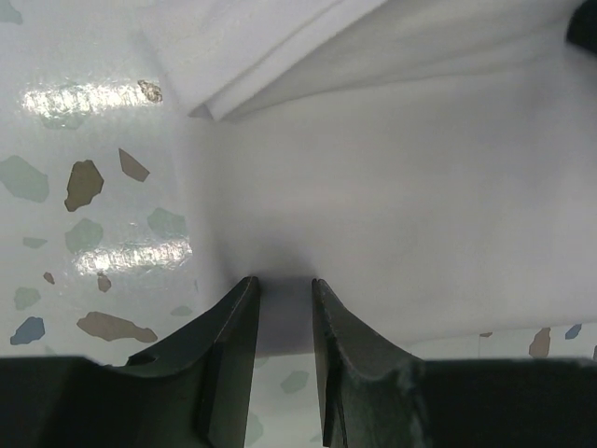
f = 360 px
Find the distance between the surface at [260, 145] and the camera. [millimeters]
137 millimeters.
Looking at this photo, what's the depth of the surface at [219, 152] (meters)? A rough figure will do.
0.14 meters.
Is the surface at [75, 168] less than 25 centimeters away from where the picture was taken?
Yep.
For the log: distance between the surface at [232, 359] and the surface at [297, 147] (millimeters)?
81 millimeters.
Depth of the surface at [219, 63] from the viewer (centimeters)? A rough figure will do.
12 centimeters.
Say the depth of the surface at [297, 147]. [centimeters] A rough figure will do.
14 centimeters.
